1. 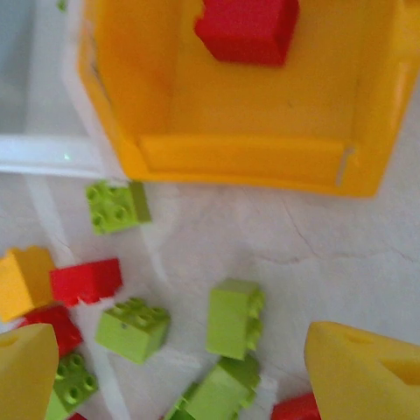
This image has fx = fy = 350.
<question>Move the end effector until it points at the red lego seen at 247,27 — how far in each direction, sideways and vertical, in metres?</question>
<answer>right by 0.032 meters; up by 0.079 meters</answer>
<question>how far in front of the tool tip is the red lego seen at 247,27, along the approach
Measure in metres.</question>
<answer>approx. 0.110 meters</answer>
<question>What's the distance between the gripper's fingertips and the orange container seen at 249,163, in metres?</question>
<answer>approx. 0.089 meters</answer>
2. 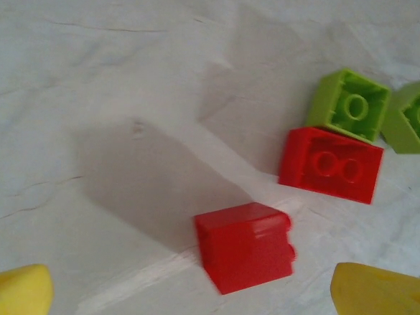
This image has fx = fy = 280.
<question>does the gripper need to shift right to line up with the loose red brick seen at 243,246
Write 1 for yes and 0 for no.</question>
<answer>1</answer>
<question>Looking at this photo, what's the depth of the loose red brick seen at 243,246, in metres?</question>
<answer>approx. 0.129 meters</answer>
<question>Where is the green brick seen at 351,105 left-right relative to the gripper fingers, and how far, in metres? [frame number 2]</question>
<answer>right by 0.088 meters</answer>
